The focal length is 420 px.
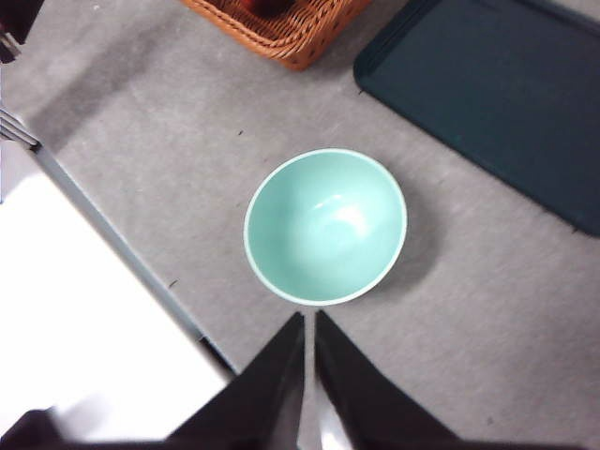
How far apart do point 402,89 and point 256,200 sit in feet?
0.578

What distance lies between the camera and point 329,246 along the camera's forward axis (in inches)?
13.92

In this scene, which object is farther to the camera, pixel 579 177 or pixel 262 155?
pixel 262 155

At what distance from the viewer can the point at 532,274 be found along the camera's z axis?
31.3 centimetres

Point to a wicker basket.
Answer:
(292, 26)

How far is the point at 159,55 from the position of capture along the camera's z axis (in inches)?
18.92

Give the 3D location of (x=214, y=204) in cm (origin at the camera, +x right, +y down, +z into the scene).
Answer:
(-8.8, -1.8, 39.8)

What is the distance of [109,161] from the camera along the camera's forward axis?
0.444 m

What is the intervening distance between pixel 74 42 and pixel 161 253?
32.3cm

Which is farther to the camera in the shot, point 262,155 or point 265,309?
point 262,155

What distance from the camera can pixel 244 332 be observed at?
0.349 meters

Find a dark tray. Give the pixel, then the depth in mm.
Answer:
[497,94], 364 mm

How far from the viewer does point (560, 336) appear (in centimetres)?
29.5

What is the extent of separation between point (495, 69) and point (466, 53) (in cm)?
3.1

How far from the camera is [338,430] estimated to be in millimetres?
83

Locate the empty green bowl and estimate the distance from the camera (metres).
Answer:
(325, 226), 0.359 metres

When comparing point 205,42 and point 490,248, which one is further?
point 205,42

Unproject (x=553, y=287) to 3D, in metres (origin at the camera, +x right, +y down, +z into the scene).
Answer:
(0.178, 0.046, 0.307)

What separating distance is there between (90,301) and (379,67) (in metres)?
0.348

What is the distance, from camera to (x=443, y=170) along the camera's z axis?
1.171 feet
